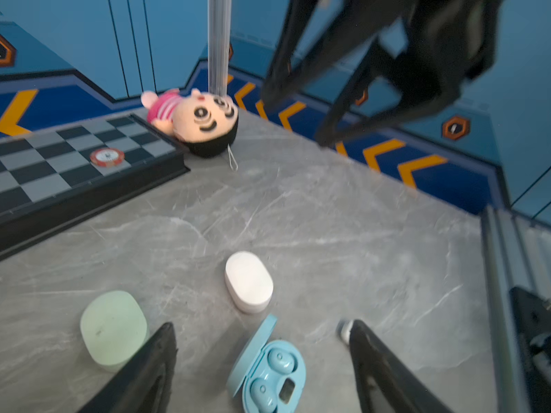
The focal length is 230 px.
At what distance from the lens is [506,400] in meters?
0.227

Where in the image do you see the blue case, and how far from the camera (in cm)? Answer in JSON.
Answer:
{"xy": [273, 372], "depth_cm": 18.1}

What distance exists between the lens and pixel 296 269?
28.4 cm

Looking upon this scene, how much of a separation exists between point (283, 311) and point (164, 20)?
630 mm

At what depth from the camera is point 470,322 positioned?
28.1cm

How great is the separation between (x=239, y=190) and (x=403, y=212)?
0.286 metres

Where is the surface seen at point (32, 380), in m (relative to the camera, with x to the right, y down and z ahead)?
(-0.181, 0.122, 0.165)

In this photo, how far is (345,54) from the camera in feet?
0.334

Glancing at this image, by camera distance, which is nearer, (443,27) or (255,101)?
(443,27)

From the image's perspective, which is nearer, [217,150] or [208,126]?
[208,126]

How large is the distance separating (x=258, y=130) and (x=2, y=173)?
42.4cm

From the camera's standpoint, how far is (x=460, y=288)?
0.315 metres

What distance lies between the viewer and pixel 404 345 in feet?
0.802

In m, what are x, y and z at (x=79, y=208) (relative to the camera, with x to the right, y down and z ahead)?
(-0.234, 0.002, 0.263)

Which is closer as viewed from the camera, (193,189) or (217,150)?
(193,189)

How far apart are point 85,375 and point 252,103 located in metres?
0.660

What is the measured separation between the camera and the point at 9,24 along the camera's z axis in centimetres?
32.7

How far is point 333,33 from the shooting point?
0.319 feet
